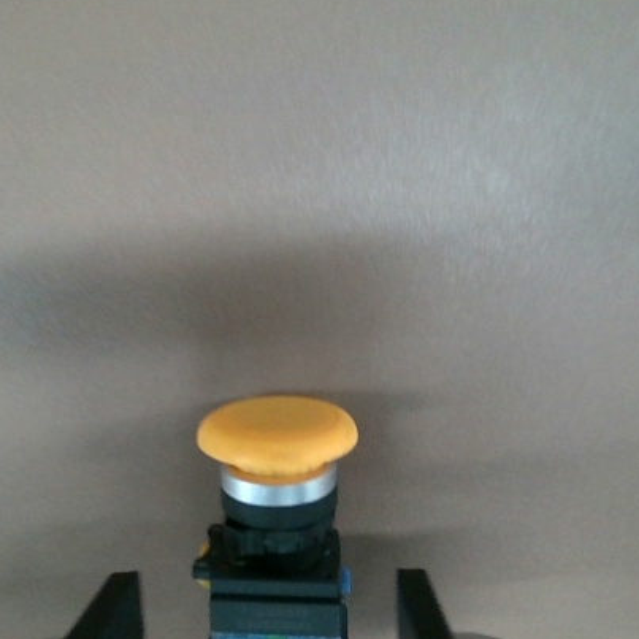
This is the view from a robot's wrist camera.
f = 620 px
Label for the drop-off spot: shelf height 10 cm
1. Which way should you move, and how far in each direction, so you point directly at the tiny orange-capped push button seen at x=275, y=552? Tell me briefly.
0.3 cm right and 1.8 cm up should do it.
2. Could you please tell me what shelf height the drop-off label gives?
10 cm
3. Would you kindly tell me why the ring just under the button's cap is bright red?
It's actually silver, not red.
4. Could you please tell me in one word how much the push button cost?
Unknown
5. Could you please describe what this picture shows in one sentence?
A push button with a rounded yellow-orange cap, a silver ring and a black body stands in front of a plain greyish surface, with two dark gripper fingers at the bottom edge.
